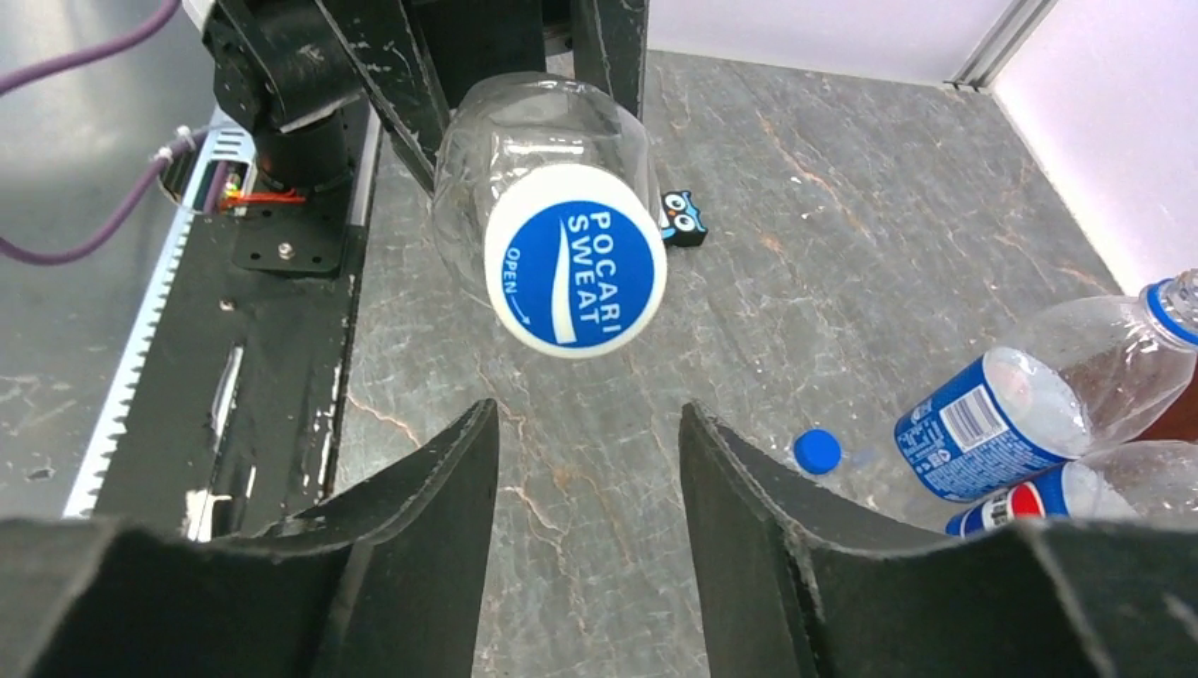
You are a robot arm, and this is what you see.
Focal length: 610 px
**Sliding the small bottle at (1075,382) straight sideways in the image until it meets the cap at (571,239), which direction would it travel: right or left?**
left

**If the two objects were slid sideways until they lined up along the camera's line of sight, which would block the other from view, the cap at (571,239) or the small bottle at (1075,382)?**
the cap

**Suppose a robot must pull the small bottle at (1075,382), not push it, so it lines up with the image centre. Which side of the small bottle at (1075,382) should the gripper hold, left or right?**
left

